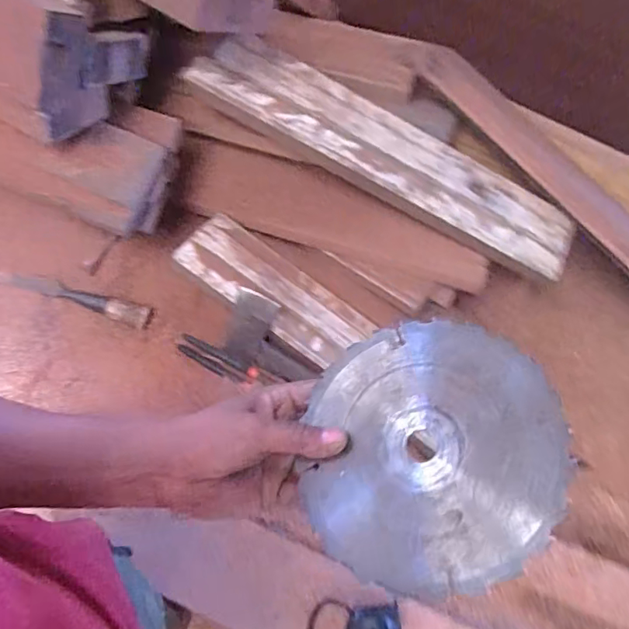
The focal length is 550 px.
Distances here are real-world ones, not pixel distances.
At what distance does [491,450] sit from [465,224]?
0.573 metres

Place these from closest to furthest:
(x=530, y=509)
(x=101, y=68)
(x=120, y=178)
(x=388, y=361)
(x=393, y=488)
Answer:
(x=530, y=509), (x=393, y=488), (x=388, y=361), (x=101, y=68), (x=120, y=178)

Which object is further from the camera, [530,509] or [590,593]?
[590,593]

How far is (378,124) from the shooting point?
2.725 feet

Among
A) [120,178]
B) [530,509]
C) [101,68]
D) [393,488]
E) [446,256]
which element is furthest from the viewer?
[446,256]

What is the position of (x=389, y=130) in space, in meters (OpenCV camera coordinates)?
(0.114, -0.279, 0.832)

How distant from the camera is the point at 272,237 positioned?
97.8 centimetres

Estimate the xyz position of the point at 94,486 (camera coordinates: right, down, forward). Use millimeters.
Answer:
(-148, 115, 367)

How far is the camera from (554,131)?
1053 millimetres

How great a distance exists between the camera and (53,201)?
0.823 m

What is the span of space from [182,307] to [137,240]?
13.1 centimetres

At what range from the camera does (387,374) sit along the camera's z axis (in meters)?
0.370

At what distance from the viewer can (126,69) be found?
788 millimetres

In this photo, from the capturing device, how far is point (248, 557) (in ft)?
2.401

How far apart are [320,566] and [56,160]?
66.8cm

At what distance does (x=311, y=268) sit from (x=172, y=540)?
0.498m

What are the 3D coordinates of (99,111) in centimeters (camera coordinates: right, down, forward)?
(-30.7, -28.9, 78.0)

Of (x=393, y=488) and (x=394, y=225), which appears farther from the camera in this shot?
(x=394, y=225)

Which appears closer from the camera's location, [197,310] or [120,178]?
[120,178]

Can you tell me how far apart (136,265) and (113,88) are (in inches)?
10.62

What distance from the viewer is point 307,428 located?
358mm

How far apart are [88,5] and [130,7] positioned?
55mm

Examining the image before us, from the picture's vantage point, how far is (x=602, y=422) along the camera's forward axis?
104.0 cm
